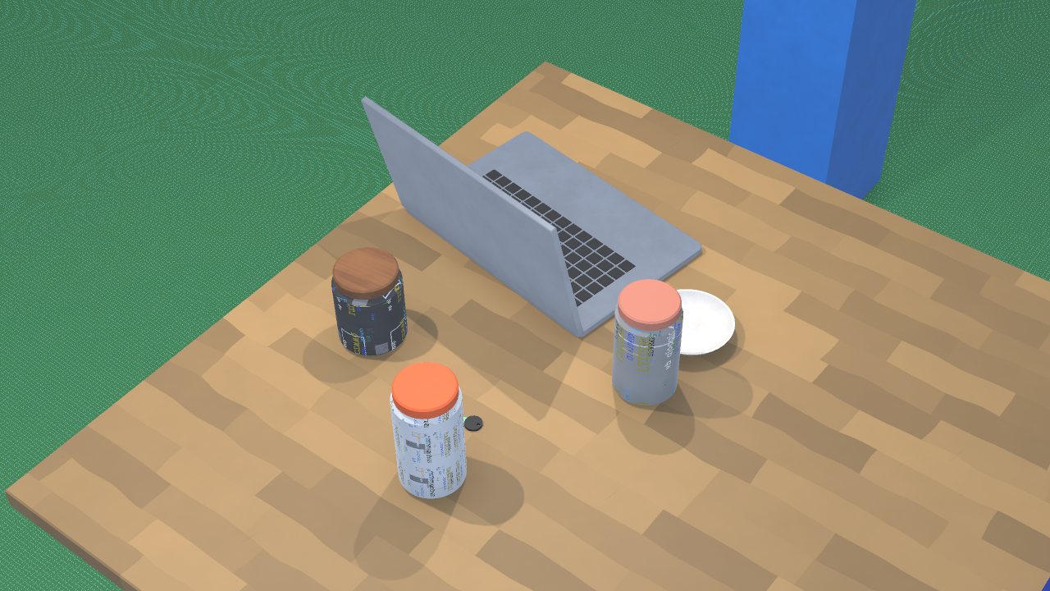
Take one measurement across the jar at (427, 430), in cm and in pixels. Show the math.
True size ≈ 7.3 cm
Endpoints: (394, 434), (463, 426)
Apparent size = sqrt((463 - 394)^2 + (434 - 426)^2) = 69 px
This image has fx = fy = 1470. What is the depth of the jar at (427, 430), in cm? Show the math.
Depth = focal length * true size / apparent size = 1470 * 7.3 / 69 = 155.5 cm
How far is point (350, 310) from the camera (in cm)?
170.2
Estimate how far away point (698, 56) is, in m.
3.630
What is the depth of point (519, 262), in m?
1.745
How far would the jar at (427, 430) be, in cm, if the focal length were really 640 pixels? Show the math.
Depth = focal length * true size / apparent size = 640 * 7.3 / 69 = 67.7 cm
